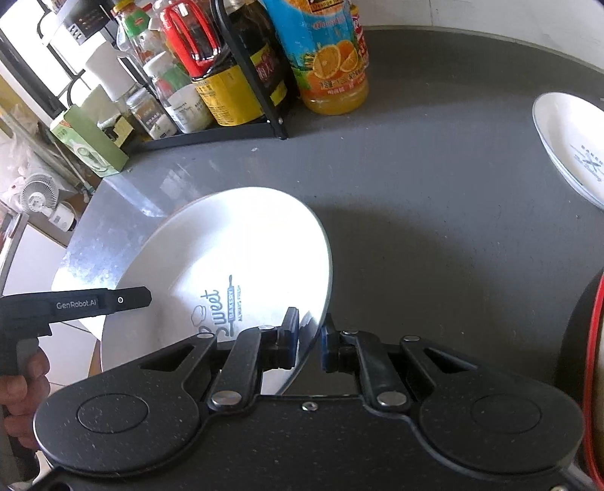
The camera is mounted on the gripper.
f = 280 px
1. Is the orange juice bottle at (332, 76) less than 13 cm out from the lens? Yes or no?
No
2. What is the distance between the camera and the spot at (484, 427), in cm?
Approximately 4.0 cm
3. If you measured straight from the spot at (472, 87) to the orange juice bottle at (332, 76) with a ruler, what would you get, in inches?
Approximately 7.6 in
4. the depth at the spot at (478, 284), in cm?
Approximately 19.2 cm
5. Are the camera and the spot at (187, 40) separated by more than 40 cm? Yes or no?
No
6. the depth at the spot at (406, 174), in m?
Approximately 0.253 m
